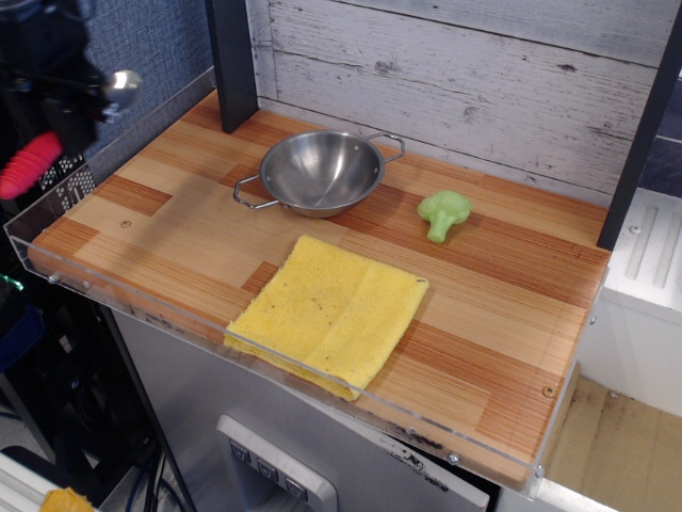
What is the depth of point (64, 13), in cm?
37.8
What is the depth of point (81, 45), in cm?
39.5
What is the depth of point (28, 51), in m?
0.366
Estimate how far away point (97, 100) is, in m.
0.383
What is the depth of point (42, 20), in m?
0.365
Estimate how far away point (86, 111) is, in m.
0.392
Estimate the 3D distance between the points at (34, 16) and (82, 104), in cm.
5.3
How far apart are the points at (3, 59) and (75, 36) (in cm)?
4.2
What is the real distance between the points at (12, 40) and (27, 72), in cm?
2.0
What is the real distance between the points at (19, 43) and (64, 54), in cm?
2.9
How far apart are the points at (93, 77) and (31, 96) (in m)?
0.061
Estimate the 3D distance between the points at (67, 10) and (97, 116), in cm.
6.2
